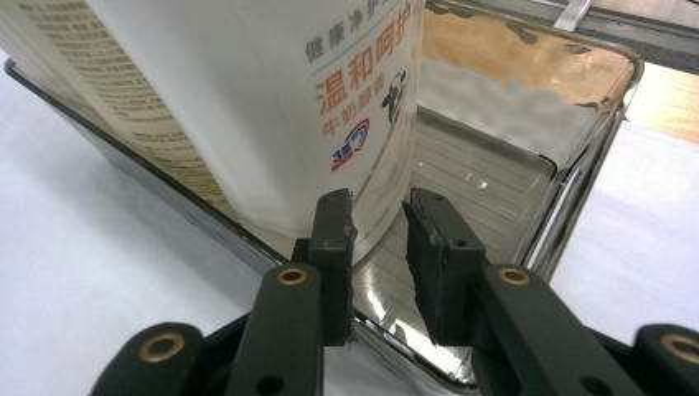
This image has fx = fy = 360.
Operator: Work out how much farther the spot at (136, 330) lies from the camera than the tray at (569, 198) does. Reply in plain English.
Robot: About 61 mm further away.
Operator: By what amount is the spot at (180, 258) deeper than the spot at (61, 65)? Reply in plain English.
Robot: By about 91 mm.
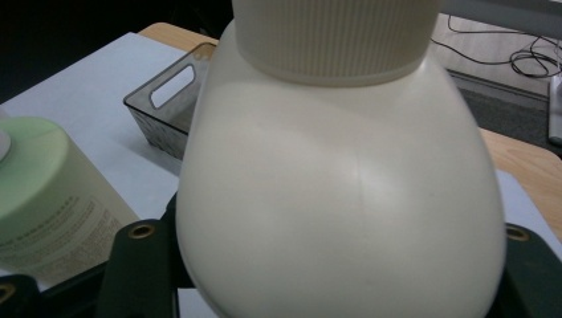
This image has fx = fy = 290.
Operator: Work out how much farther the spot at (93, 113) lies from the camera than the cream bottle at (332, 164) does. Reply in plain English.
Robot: About 382 mm further away.
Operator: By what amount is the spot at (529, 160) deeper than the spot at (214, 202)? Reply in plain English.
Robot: By about 333 mm.
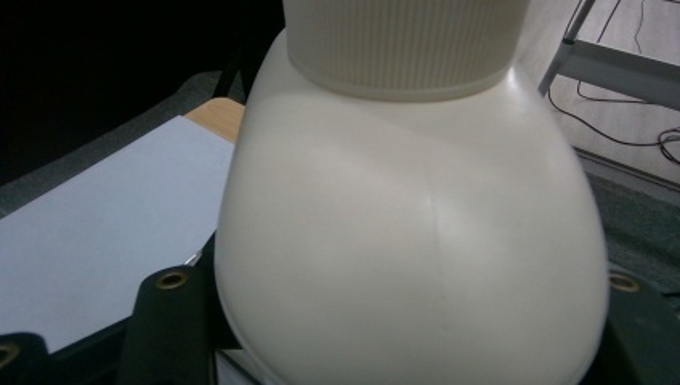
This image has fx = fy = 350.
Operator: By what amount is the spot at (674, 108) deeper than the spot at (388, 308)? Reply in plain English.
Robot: By about 1206 mm.
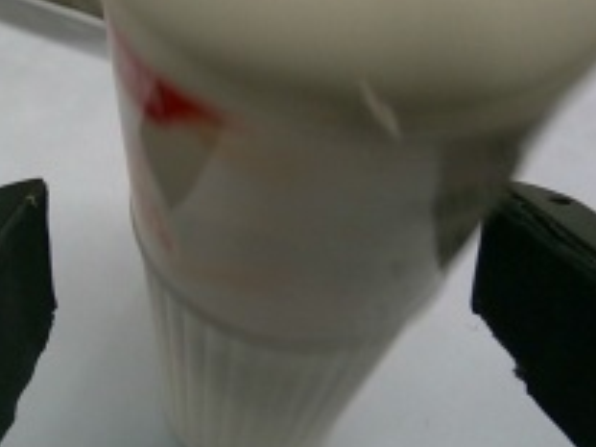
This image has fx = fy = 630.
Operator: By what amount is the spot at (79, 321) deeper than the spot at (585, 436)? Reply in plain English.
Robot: By about 127 mm.
